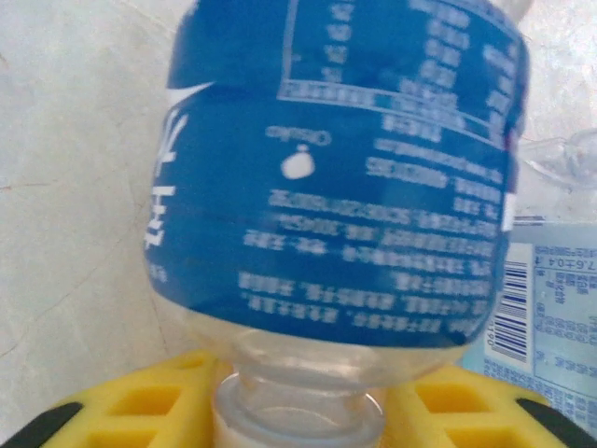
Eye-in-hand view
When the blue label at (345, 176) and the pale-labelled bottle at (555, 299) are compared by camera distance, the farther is the pale-labelled bottle.
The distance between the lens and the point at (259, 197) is 5.5 centimeters.
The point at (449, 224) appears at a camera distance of 5.9 centimeters.
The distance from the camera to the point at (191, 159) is 6.1 centimeters.
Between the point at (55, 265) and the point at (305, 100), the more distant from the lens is the point at (55, 265).
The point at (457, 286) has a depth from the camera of 6.1 centimeters.
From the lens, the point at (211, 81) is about 6.1 centimeters away.
